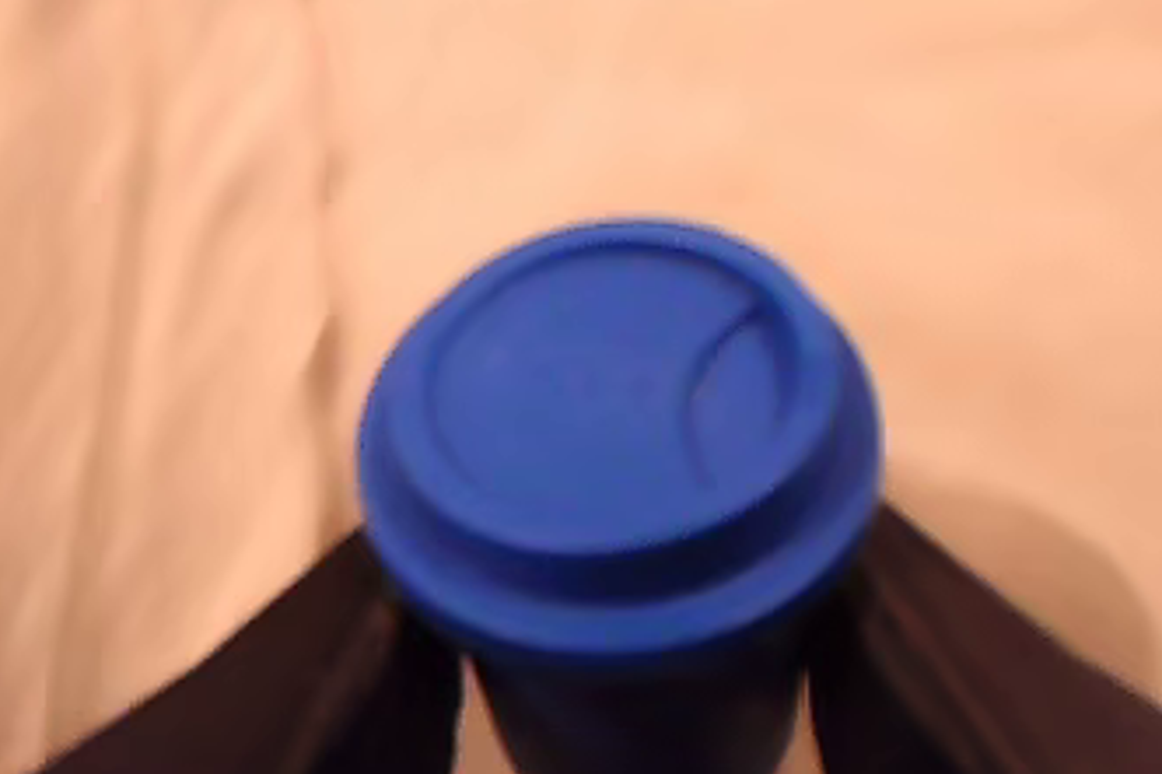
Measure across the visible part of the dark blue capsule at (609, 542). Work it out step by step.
Physical span ≈ 3.2 cm
Endpoints: (457, 644), (867, 370)
Span in pixels = √((867 - 457)² + (644 - 370)²) = 493 px
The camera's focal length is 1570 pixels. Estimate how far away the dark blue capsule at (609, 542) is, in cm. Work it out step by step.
Distance from the camera = focal length · physical span / span in pixels = 1570 · 3.2 / 493 = 10.2 cm
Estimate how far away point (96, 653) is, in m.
0.14
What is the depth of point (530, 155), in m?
0.20
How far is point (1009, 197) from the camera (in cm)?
18.9
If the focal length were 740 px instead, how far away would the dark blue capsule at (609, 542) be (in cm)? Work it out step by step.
Distance from the camera = focal length · physical span / span in pixels = 740 · 3.2 / 493 = 4.8 cm
